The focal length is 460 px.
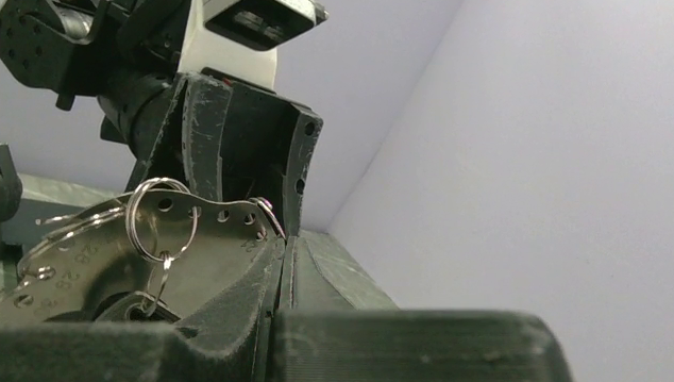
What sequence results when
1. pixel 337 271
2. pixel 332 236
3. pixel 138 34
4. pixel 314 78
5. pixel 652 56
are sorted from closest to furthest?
pixel 138 34 → pixel 652 56 → pixel 314 78 → pixel 337 271 → pixel 332 236

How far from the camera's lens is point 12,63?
0.952ft

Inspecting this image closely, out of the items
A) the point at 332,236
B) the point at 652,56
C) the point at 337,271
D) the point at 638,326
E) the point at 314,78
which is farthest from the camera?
the point at 332,236

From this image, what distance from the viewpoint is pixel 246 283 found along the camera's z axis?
100mm

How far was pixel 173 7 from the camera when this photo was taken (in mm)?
265

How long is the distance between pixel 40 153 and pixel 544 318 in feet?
2.69

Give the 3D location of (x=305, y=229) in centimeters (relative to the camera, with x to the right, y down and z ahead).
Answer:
(-7.6, 9.0, 108.5)

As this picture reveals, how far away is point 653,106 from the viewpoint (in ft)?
2.30

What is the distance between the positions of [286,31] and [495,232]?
687 mm

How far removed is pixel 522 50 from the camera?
86.9 cm

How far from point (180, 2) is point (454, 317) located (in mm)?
278

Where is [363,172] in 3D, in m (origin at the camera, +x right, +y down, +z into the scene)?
(0.059, -0.042, 1.085)

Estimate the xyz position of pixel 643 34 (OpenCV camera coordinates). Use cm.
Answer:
(46.8, -23.9, 73.2)

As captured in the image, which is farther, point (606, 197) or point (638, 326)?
point (606, 197)

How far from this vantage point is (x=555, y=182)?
30.58 inches

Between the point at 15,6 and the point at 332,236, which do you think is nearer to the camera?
the point at 15,6

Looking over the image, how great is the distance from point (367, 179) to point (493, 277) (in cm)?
37.2

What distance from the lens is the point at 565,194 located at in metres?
0.76

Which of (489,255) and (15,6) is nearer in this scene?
(15,6)

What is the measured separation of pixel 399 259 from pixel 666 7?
1.980 feet

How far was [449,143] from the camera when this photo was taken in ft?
3.08

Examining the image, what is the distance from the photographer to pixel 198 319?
8.0 centimetres

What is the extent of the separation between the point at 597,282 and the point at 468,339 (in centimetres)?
77.6
